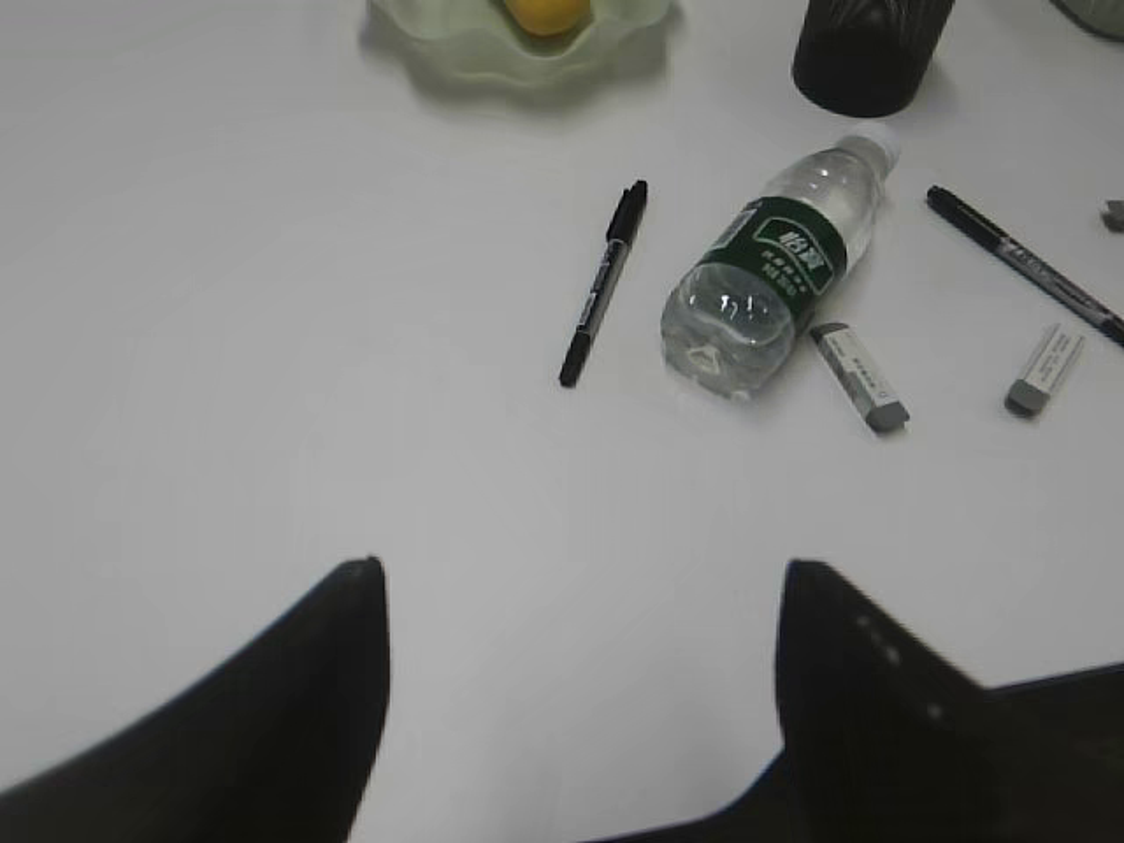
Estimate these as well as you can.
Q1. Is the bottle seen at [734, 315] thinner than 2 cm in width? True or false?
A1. false

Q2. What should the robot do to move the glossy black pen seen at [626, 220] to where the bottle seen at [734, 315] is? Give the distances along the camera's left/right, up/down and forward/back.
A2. 4.2 cm to the right / 5.8 cm down / 8.0 cm back

